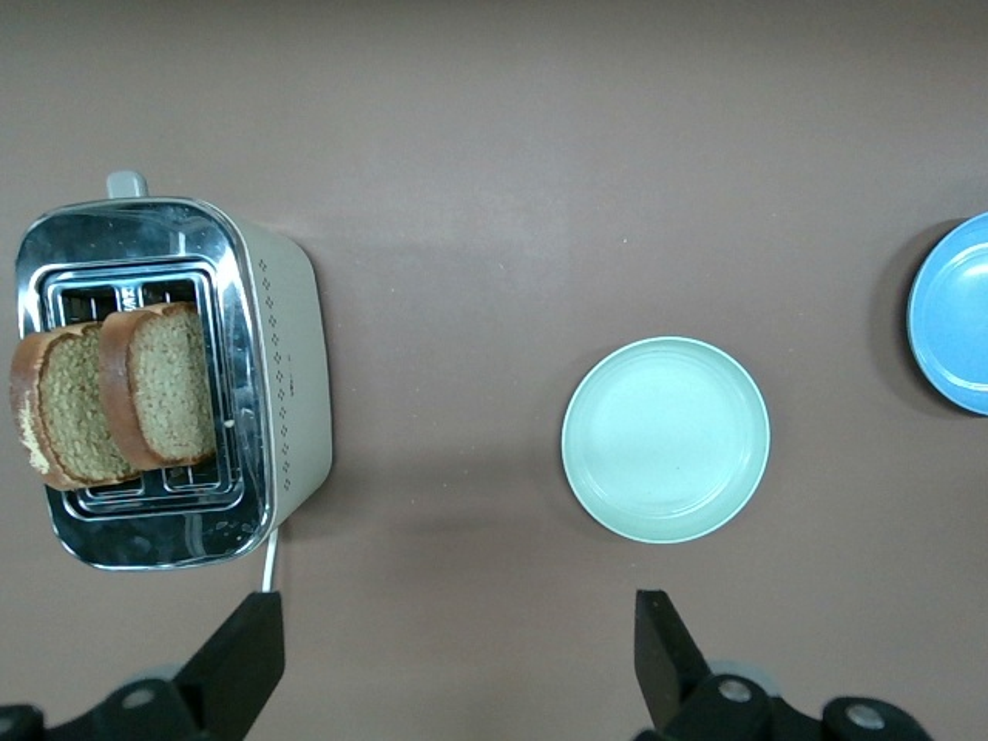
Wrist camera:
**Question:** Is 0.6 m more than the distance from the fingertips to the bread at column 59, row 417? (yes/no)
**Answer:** Yes.

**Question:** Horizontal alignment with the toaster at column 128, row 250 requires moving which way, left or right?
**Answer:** Left.

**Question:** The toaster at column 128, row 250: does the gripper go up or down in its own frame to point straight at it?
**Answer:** Up.

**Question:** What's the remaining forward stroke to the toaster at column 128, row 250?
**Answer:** 229 mm.

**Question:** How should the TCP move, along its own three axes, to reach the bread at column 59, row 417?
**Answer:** Left: 255 mm / up: 21 mm / forward: 195 mm.

